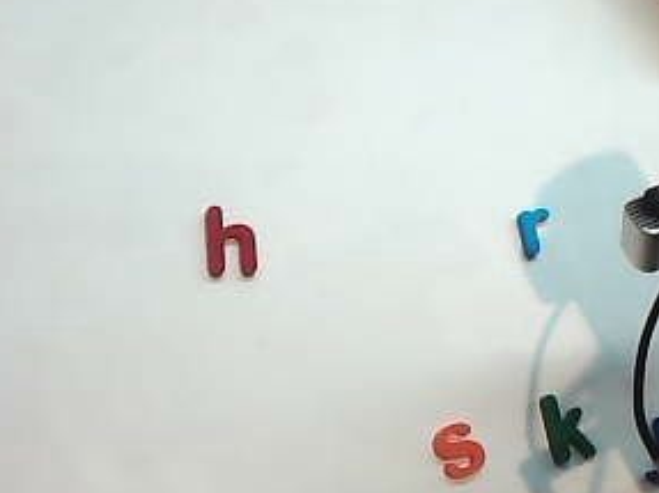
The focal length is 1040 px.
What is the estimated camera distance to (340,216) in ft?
1.613

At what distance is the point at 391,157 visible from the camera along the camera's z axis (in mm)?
508

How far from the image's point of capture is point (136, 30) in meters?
0.500

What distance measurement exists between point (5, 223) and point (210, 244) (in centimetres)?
8.1

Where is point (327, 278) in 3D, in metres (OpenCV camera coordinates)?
(-0.001, 0.015, 0.480)

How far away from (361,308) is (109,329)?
4.19 inches

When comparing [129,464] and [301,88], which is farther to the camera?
[301,88]

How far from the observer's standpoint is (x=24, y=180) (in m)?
0.466

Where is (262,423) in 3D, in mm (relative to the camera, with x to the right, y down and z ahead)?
(-27, 74, 452)

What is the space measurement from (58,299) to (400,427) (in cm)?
15.2

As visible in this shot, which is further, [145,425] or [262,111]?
[262,111]

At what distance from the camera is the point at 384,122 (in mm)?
513

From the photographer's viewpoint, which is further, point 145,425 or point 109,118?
point 109,118

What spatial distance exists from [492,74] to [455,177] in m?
0.066

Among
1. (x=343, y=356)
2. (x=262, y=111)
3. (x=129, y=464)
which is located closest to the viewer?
(x=129, y=464)

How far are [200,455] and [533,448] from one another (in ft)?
0.482

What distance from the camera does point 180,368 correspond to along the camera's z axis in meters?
0.453

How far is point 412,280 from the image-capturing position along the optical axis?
1.603ft

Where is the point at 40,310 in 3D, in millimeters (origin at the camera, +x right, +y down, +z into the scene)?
(-114, 25, 450)

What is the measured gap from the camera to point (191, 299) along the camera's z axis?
464mm

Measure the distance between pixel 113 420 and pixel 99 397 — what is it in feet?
0.035

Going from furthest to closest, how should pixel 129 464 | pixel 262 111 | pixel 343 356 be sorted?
pixel 262 111
pixel 343 356
pixel 129 464

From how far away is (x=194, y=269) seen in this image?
468 millimetres
